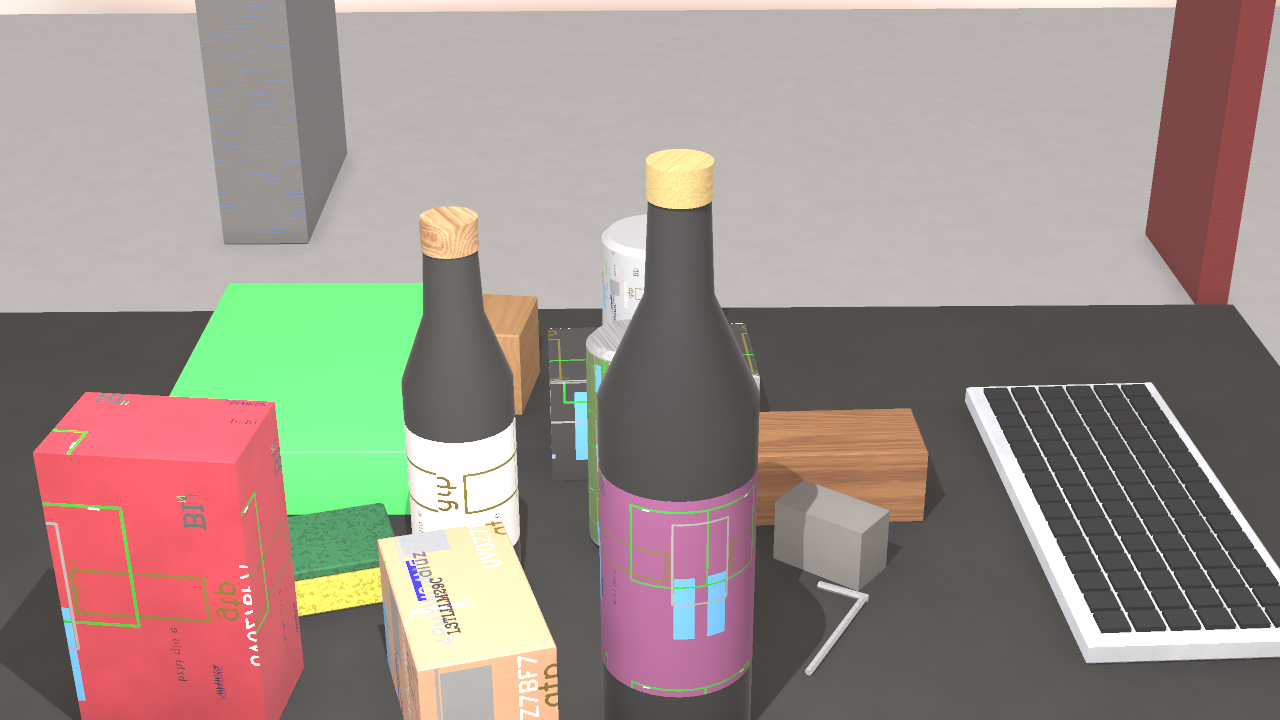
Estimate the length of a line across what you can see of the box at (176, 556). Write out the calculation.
True size ≈ 11.3 cm
Edge pixels: (54, 570), (289, 544)
Size in pixels = sqrt((289 - 54)^2 + (570 - 544)^2) = 236 px
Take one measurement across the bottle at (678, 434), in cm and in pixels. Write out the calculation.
True size ≈ 7.4 cm
Edge pixels: (598, 434), (758, 434)
Size in pixels = 758 - 598 = 160 px
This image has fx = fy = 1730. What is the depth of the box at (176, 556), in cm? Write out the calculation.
Distance = focal length * true size / size in pixels = 1730 * 11.3 / 236 = 82.8 cm
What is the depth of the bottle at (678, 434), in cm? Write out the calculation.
Distance = focal length * true size / size in pixels = 1730 * 7.4 / 160 = 80.0 cm
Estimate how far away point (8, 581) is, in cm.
100.4
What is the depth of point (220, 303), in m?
1.243
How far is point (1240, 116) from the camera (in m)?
3.267
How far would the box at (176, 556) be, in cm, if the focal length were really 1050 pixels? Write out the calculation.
Distance = focal length * true size / size in pixels = 1050 * 11.3 / 236 = 50.3 cm
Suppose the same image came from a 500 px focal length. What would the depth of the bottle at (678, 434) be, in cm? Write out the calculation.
Distance = focal length * true size / size in pixels = 500 * 7.4 / 160 = 23.1 cm
